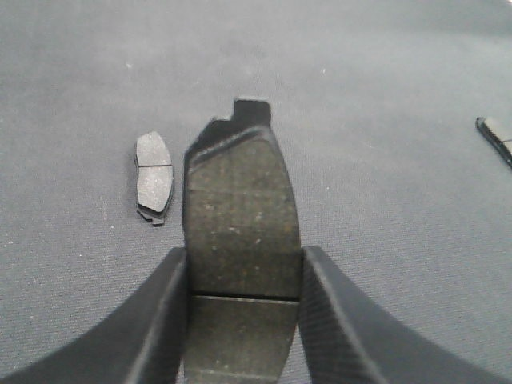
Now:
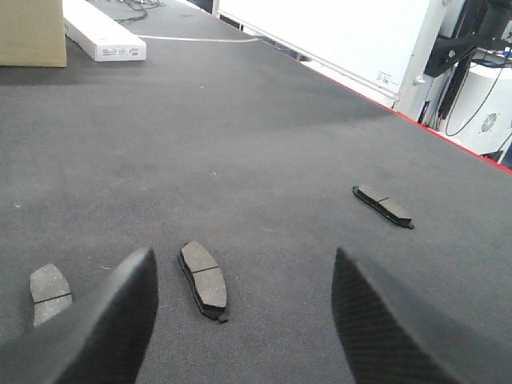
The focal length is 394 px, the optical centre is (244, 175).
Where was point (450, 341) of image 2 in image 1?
on the gripper
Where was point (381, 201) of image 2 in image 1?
[506, 141]
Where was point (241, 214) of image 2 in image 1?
[344, 122]
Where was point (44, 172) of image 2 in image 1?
[155, 34]
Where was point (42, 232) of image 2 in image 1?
[149, 98]
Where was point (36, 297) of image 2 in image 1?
[141, 161]
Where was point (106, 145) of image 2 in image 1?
[217, 15]
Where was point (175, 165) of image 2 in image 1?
[284, 52]
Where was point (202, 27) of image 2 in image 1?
out of view
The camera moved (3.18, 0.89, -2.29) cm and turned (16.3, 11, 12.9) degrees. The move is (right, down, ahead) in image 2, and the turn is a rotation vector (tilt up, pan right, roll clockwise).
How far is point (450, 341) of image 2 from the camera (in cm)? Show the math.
Match in image 1: it moves with the camera, so can't triangulate
Estimated depth ~ 7.5 cm
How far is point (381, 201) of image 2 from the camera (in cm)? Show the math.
Match in image 1: (506, 141)
Lens distortion: small
Corrected for the turn = (506, 141) rotated by (-16.3, -11, -12.9) degrees = (407, 207)
Disparity in x = 407 - 381 = 26 px
Pixels from centre = 407 - 244 = 163 px
Depth = (focal length * move right - pixels from centre * move ahead) / disparity = (394 * 3.18 - 163 * (-2.29)) / 26 = (1252.92 - (-373.27)) / 26 = 1626.19 / 26 = 62.5 cm
